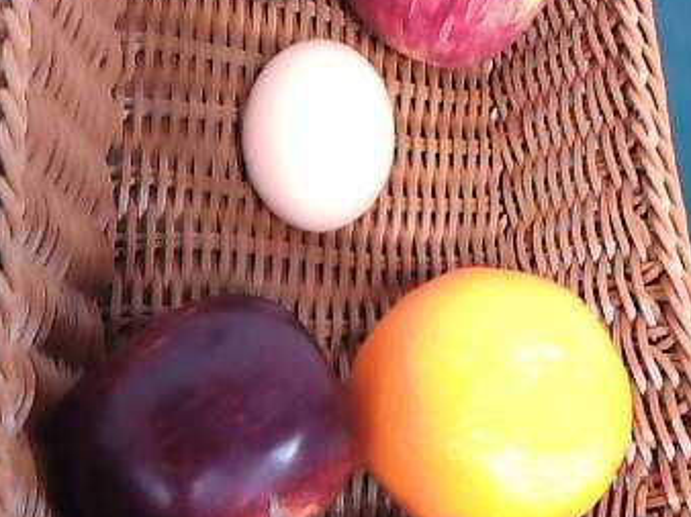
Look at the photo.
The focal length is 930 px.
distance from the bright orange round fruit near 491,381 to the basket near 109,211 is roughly 12.2 cm
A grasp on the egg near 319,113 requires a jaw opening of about 4.4 cm.
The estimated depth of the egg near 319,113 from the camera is 26.4 cm.
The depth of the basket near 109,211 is 26.5 cm.
